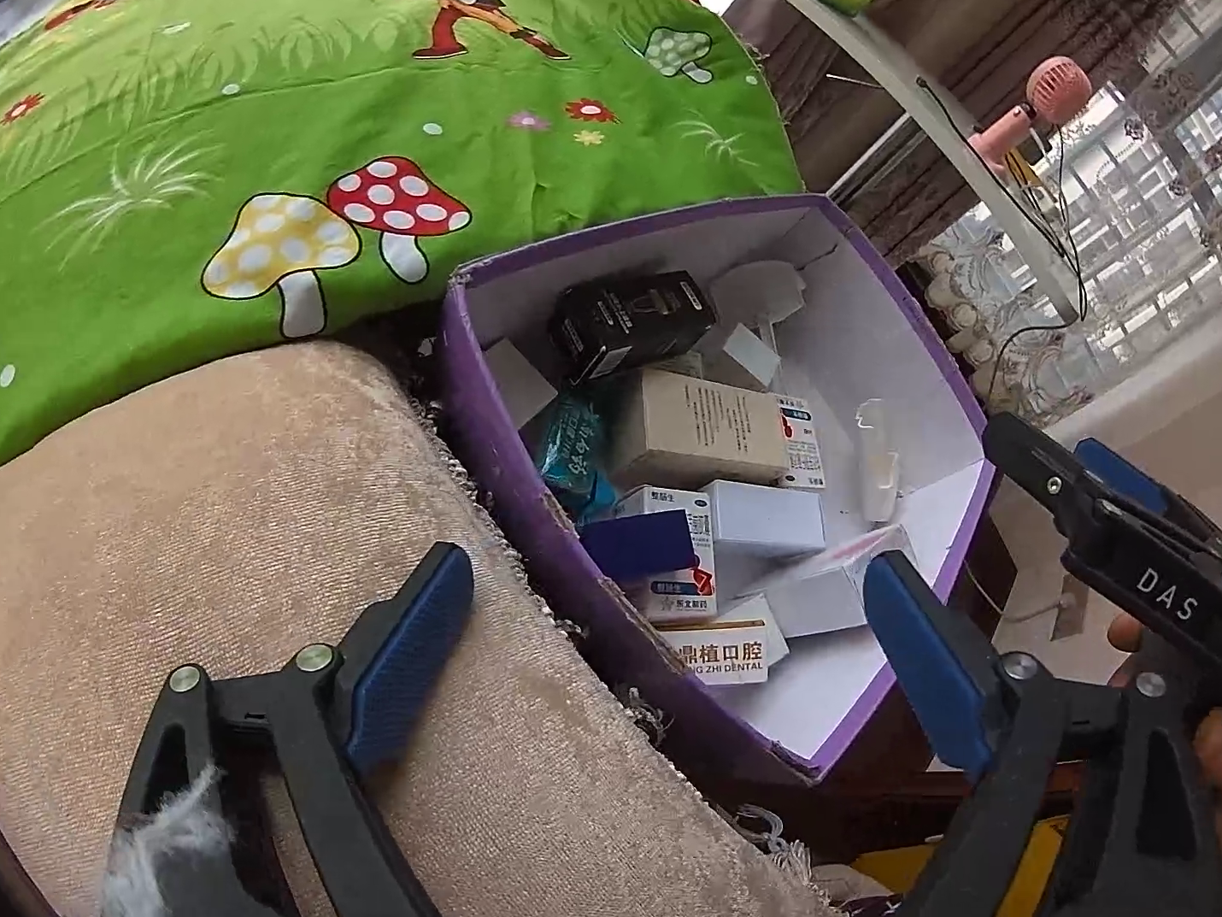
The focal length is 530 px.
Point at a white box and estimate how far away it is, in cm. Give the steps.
Pixel: (759, 520)
Endpoints: (762, 557), (765, 486)
Size in pixels = √((765 - 762)² + (557 - 486)²) = 71 px
Real size ≈ 4.2 cm
Distance from the camera = focal length × real size / size in pixels = 530 × 4.2 / 71 = 31.4 cm
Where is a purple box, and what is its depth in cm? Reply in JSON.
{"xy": [858, 343], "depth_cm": 39.9}
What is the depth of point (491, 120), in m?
0.237
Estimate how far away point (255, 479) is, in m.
0.092
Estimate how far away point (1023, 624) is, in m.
1.066
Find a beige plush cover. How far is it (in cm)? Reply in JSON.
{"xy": [222, 516], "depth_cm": 8.0}
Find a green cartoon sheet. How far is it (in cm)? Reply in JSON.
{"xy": [274, 100], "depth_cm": 17.4}
